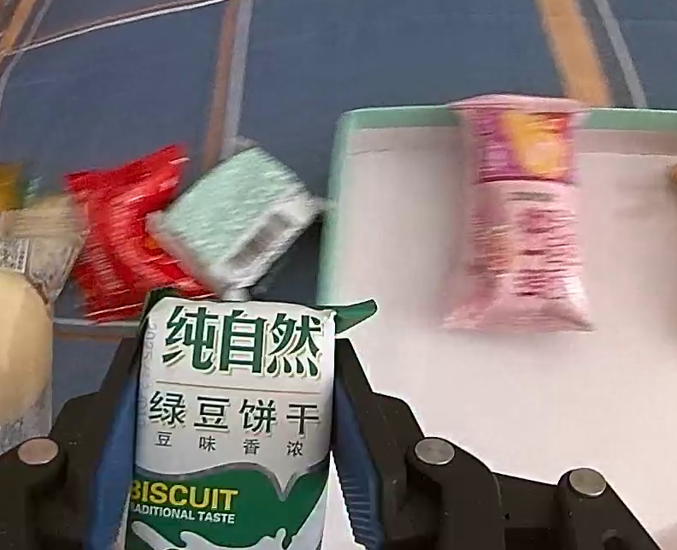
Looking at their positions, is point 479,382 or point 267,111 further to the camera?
point 267,111

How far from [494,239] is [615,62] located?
0.16 metres

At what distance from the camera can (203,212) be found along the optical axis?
229 millimetres

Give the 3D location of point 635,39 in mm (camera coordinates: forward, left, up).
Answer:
(265, -192, 133)

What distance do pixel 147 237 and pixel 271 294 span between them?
64 mm

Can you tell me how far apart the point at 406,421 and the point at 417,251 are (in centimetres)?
15.3

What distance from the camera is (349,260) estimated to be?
243 mm

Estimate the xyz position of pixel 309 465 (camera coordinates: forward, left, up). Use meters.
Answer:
(0.102, 0.005, -0.039)

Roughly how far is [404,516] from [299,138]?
0.23m

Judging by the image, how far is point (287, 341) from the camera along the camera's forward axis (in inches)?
4.24

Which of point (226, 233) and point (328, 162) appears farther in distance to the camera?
point (328, 162)

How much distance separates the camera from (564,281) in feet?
0.65

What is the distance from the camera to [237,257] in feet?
0.73

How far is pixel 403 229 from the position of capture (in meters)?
0.25

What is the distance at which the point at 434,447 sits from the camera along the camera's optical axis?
8.6 centimetres

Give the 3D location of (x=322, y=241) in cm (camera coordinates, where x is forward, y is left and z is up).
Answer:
(25.2, 0.8, 1.6)

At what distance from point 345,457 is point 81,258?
18.4 centimetres

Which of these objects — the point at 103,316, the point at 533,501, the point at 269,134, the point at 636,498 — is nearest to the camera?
the point at 533,501

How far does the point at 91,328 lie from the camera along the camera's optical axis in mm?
254

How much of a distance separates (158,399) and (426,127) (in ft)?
0.62

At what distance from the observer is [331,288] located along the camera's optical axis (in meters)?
0.22

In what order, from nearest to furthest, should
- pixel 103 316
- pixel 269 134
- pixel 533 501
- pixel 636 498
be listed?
pixel 533 501, pixel 636 498, pixel 103 316, pixel 269 134

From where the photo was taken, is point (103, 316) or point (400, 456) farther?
point (103, 316)
